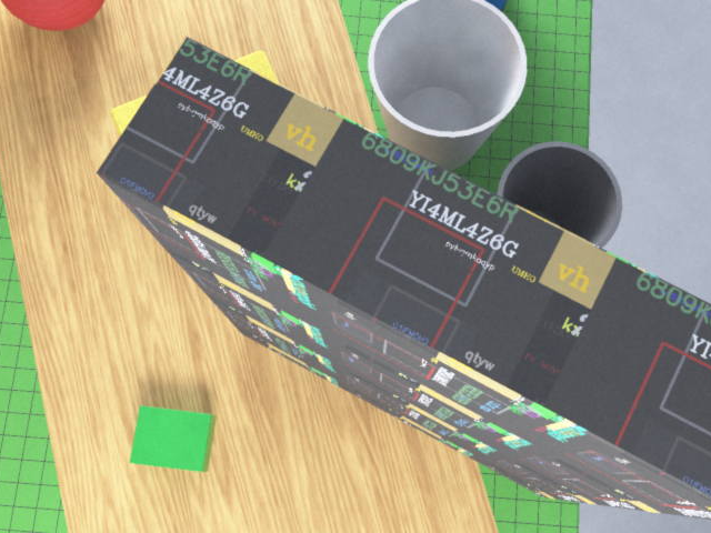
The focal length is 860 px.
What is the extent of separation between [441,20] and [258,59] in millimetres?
124

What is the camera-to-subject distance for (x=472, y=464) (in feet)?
1.732

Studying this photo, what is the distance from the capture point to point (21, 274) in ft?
1.838

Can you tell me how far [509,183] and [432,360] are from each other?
0.261 m

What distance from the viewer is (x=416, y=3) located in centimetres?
49.8

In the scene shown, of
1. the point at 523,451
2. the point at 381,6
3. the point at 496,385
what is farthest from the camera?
the point at 381,6

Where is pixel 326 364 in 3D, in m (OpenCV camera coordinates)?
(-0.015, 0.051, 0.445)

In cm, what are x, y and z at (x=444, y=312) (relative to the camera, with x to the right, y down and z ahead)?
(2.5, 1.3, 24.4)

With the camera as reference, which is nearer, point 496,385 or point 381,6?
point 496,385

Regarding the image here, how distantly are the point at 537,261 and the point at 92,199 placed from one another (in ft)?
1.300

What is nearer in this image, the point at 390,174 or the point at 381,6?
the point at 390,174

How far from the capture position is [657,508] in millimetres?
302

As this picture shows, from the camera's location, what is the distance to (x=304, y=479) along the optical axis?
0.528 metres

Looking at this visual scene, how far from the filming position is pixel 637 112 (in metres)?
1.521

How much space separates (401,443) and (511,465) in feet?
0.356

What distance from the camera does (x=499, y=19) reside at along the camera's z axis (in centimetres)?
49.5

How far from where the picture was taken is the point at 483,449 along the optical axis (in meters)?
0.430
